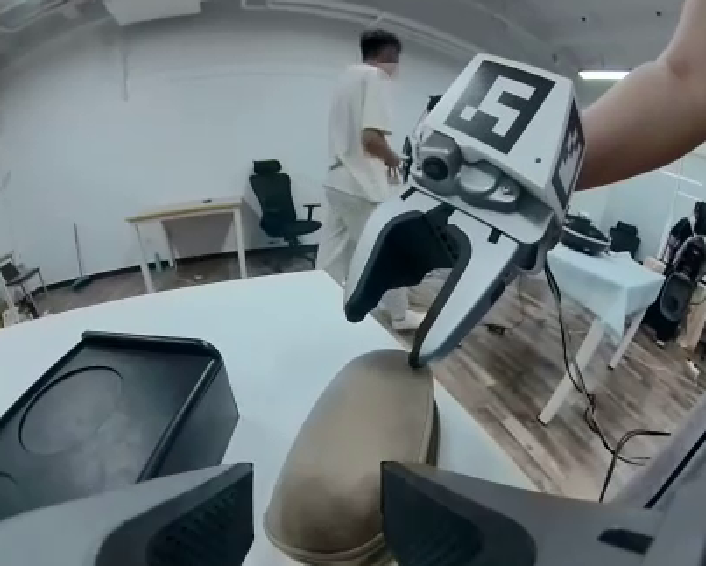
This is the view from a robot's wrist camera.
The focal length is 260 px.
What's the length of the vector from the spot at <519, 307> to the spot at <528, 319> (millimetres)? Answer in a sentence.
The segment joining the spot at <519, 307> and the spot at <528, 319> has a length of 218 mm.
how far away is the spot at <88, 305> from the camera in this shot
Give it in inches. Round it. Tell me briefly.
The spot at <88, 305> is at a depth of 75 in.
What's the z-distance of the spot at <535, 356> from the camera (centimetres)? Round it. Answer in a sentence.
The camera is separated from the spot at <535, 356> by 165 cm.
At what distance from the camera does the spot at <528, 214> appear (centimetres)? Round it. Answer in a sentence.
Looking through the camera, the spot at <528, 214> is about 14 cm away.
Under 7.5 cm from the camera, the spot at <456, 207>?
no
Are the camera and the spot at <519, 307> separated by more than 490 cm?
no
